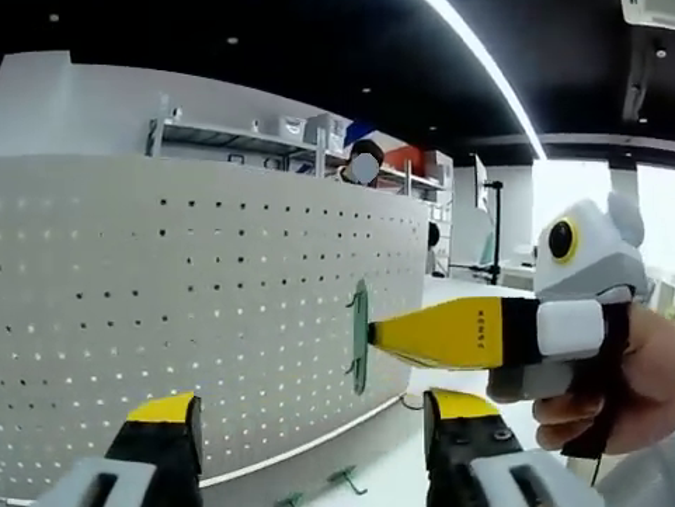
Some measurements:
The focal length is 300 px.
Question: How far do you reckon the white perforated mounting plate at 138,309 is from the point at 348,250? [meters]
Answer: It's about 0.252 meters.

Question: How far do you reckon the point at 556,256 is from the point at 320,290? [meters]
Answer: It's about 0.258 meters.

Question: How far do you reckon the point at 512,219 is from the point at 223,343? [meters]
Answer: It's about 5.925 meters.

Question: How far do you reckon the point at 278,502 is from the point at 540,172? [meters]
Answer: It's about 6.368 meters.

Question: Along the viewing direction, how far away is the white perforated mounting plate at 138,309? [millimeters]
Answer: Estimated at 208 millimeters.

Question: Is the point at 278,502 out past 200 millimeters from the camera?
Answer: Yes

